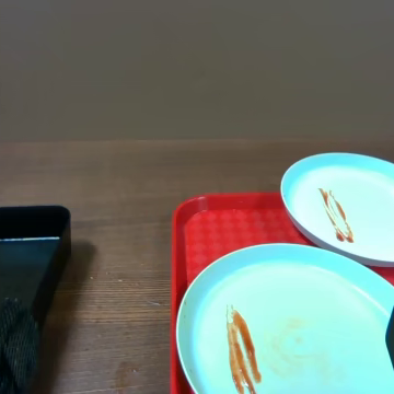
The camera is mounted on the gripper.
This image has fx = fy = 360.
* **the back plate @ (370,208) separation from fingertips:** 36.5cm
